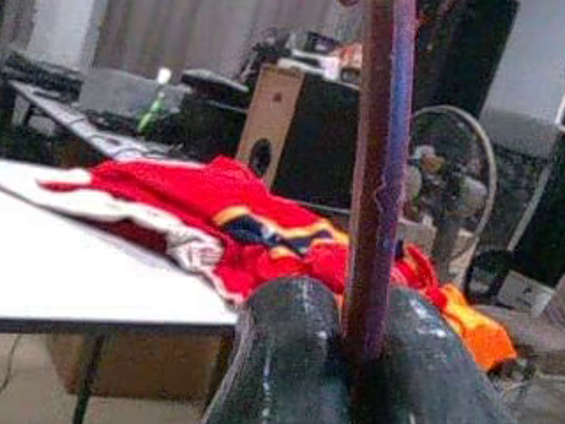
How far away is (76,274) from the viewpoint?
0.880m

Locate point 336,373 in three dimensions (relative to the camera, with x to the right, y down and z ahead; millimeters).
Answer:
(6, 17, 74)

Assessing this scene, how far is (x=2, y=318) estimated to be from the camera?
0.705 meters

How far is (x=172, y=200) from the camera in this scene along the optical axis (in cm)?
118.6

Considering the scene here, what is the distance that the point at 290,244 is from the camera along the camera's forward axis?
112.5cm

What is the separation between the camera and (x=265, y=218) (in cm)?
118.4

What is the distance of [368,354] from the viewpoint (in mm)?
75

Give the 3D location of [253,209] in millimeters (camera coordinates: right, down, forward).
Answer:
(-49, -4, 1195)

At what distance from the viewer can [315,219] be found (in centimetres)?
125.4

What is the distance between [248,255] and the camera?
1.085 metres

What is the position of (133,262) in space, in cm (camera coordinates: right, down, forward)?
(-20.8, 7.1, 99.2)

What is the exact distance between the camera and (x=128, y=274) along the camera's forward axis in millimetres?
938
